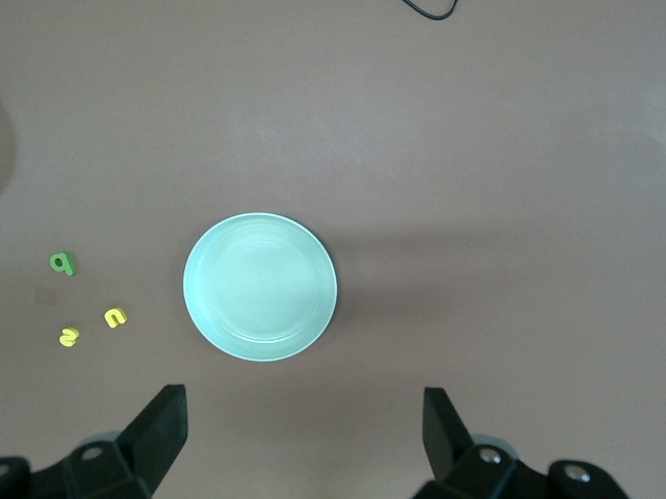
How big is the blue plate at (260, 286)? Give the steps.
True size ≈ 19.8 cm
Edge pixels: (183, 287), (336, 287)
Size in pixels = 336 − 183 = 153 px
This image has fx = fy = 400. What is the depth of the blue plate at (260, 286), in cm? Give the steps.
Depth = focal length × true size ÷ size in pixels = 400 × 19.8 ÷ 153 = 51.8 cm
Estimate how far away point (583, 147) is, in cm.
50.5
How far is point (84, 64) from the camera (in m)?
0.499
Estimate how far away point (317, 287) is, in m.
0.532
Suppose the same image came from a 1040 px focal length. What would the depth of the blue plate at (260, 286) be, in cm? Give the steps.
Depth = focal length × true size ÷ size in pixels = 1040 × 19.8 ÷ 153 = 134.6 cm
